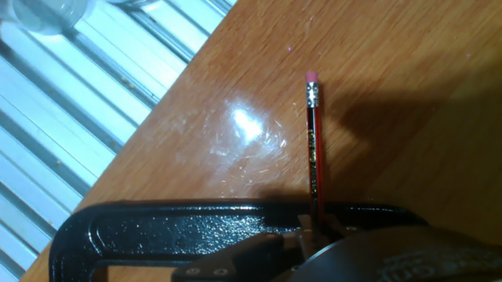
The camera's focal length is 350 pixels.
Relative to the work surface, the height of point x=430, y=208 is 0 cm.
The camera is 27 cm above the work surface.
